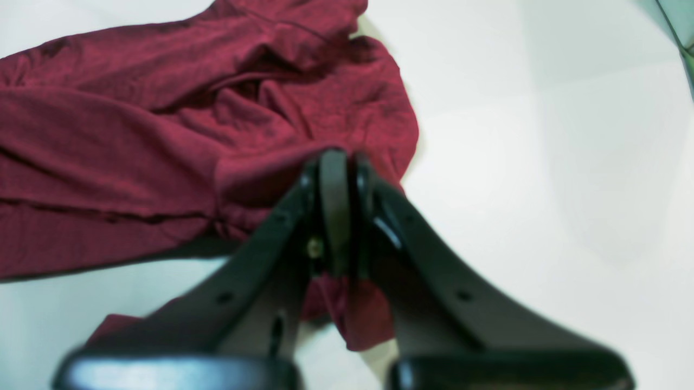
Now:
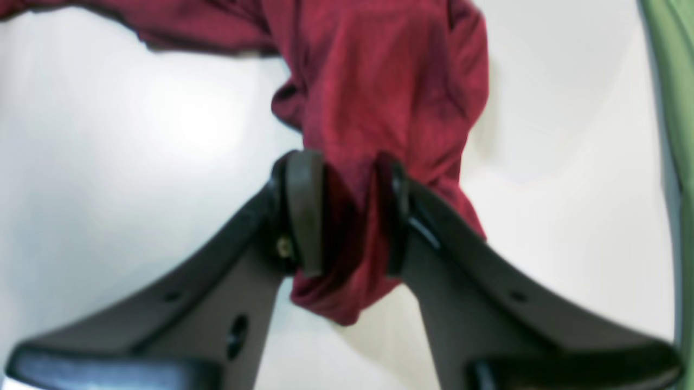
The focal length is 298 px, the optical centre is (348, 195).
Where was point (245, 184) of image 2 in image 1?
hidden
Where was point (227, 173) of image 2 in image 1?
hidden
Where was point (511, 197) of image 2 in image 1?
[607, 279]
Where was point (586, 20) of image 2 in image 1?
[653, 103]
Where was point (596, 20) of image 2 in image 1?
[662, 104]
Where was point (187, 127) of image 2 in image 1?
hidden
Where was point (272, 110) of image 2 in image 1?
hidden
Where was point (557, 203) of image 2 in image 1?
[654, 286]
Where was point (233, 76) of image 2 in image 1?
hidden
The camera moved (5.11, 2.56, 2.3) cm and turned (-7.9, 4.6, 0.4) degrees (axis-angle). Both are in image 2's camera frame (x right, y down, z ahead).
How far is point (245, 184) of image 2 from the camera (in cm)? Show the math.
Same point in image 1: hidden, so can't triangulate
Estimated depth: about 18.3 cm
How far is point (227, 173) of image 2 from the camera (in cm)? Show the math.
Same point in image 1: hidden, so can't triangulate
Estimated depth: about 18.4 cm
